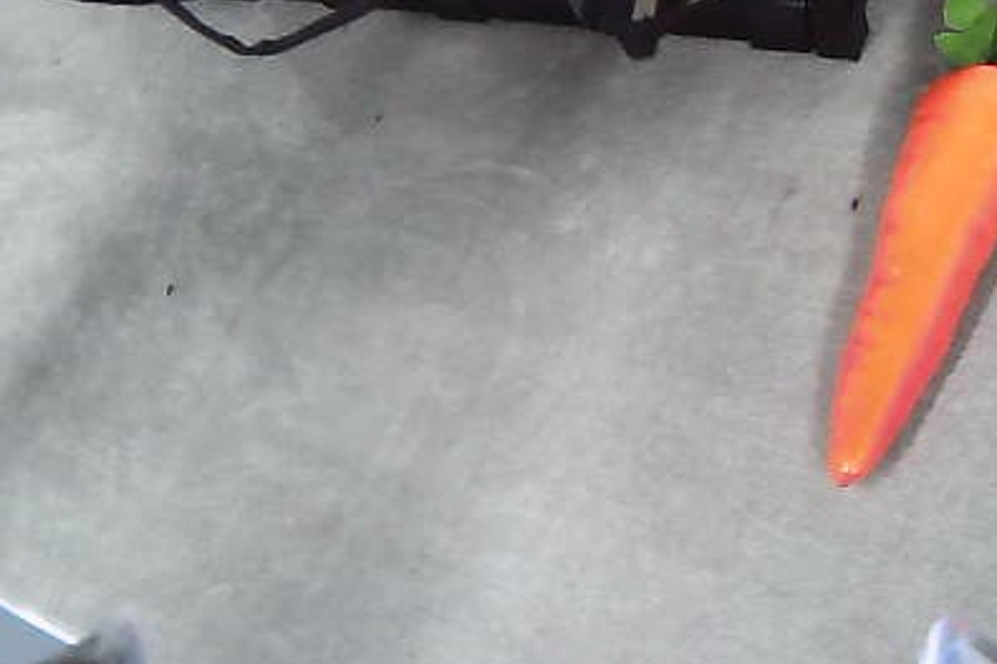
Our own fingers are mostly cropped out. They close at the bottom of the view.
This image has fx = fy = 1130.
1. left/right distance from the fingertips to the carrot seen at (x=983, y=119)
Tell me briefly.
Probably 5.3 inches right.
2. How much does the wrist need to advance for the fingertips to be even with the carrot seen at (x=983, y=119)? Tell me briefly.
Approximately 9.7 inches.
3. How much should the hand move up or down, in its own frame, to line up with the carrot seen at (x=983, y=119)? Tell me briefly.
Looks like 1.4 inches up.
